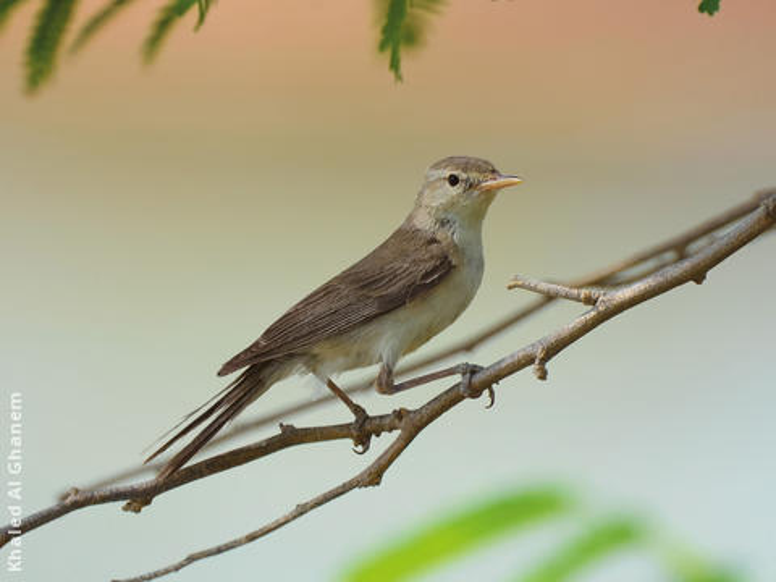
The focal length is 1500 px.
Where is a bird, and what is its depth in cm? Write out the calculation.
Position in the image: (369, 304)
Opposite edges: (159, 476), (521, 181)
Span in pixels = sqrt((521 - 159)**2 + (476 - 181)**2) = 467 px
Real span ~ 13.5 cm
Depth = focal length * real span / span in pixels = 1500 * 13.5 / 467 = 43.4 cm
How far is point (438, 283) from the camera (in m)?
0.437
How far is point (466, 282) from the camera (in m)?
0.441
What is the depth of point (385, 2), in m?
0.269
